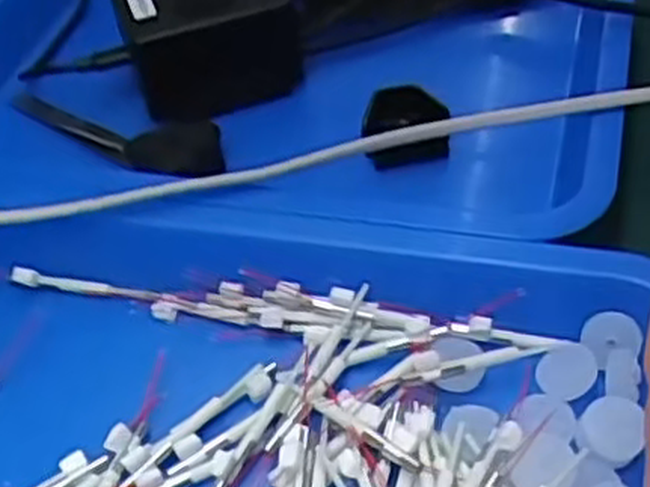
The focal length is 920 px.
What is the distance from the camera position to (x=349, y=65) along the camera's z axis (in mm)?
474

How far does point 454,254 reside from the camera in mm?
333

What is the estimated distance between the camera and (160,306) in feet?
1.189

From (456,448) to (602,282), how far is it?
81 mm

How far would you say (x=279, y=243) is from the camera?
13.63 inches

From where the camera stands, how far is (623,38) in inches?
17.00

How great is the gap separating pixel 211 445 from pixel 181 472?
0.52 inches

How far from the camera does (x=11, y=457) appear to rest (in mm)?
322

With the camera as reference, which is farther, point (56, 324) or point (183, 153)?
point (183, 153)

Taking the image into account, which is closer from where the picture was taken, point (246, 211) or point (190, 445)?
point (190, 445)

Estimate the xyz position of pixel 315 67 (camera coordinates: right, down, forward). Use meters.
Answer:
(-0.004, -0.087, 0.465)

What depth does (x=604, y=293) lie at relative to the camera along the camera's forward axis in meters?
0.319

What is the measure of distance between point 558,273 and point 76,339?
0.183 m

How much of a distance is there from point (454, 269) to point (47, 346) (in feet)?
0.516

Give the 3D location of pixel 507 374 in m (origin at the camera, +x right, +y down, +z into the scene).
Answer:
(0.065, 0.047, 0.321)

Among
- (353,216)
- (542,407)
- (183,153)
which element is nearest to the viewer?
(542,407)

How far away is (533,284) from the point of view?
32.6cm

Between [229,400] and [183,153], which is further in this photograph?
[183,153]

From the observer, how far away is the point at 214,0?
434 mm

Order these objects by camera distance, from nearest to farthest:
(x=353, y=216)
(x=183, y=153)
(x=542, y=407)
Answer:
(x=542, y=407) < (x=353, y=216) < (x=183, y=153)

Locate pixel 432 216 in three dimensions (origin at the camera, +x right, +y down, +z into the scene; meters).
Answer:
(0.040, -0.010, 0.346)

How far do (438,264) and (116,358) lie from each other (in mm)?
125

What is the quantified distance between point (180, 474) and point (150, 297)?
0.084 m
